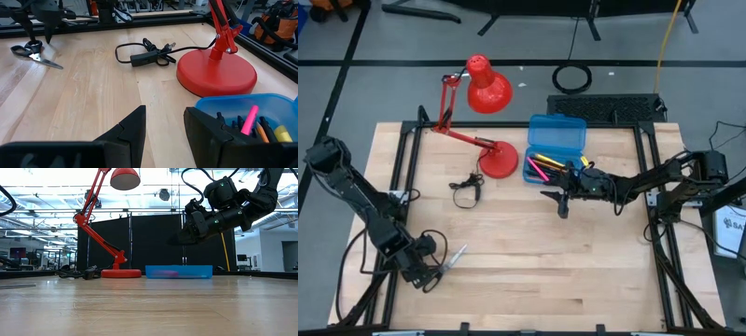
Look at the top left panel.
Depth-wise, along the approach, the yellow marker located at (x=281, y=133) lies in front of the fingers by 0.061 meters.
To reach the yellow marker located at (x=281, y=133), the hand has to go right.
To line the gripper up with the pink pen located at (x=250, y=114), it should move 0.129 meters to the right and 0.056 meters down.
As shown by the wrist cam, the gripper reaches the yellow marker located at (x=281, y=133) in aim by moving down.
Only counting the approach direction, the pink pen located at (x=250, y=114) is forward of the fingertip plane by 0.084 meters.
